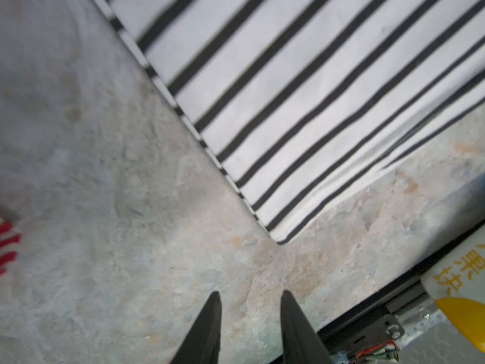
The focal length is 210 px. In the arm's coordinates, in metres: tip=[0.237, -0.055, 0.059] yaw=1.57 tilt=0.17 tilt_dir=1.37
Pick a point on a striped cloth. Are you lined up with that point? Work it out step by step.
Striped cloth: pixel (310, 81)
Where the gripper would land: (235, 218)
Gap right in the picture ~ 0.042 m
Gap up in the picture ~ 0.079 m
Picture right, in the arm's axes = (cos(yaw), sin(yaw)) = (cos(1.57), sin(1.57)) = (0.001, 1.000)
Picture up, in the arm's axes = (-sin(yaw), cos(yaw)) = (-1.000, 0.001)
Move = gap right * picture right + gap up * picture up = 0.042 * (0.001, 1.000) + 0.079 * (-1.000, 0.001) = (-0.079, 0.042) m
Target = tip + move = (0.237, -0.055) + (-0.079, 0.042) = (0.158, -0.013) m
Distance to move = sqrt((-0.079)**2 + 0.042**2) = 0.089 m
Lined up (within 0.02 m)? 0.089 >= 0.02, so no
